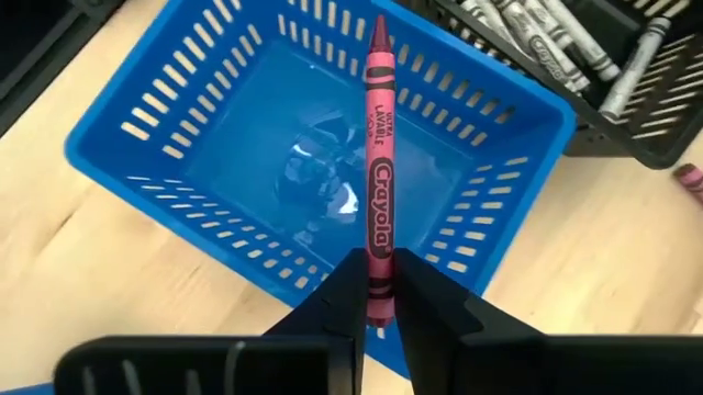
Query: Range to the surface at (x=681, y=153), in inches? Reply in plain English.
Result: I'd say 5.3 inches.
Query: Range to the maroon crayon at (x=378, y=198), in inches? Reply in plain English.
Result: I'd say 3.9 inches.
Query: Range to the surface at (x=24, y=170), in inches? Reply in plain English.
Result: I'd say 7.2 inches.
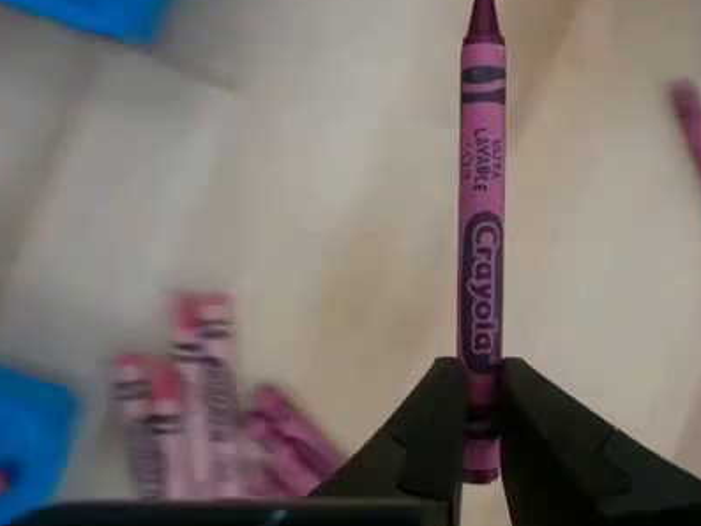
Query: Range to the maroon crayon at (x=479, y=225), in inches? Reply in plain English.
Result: I'd say 3.9 inches.
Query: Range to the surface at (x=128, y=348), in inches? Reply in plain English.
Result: I'd say 7.9 inches.
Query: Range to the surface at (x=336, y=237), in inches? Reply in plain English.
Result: I'd say 7.9 inches.
